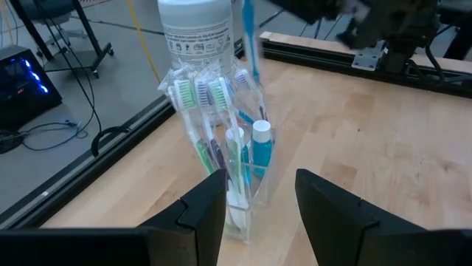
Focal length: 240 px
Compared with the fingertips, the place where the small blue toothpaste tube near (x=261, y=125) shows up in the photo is higher.
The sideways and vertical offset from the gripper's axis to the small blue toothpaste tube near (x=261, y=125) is 18 millimeters right and 35 millimeters down.
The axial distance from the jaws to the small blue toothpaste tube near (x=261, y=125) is 186 millimeters.
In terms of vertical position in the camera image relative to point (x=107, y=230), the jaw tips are further up.
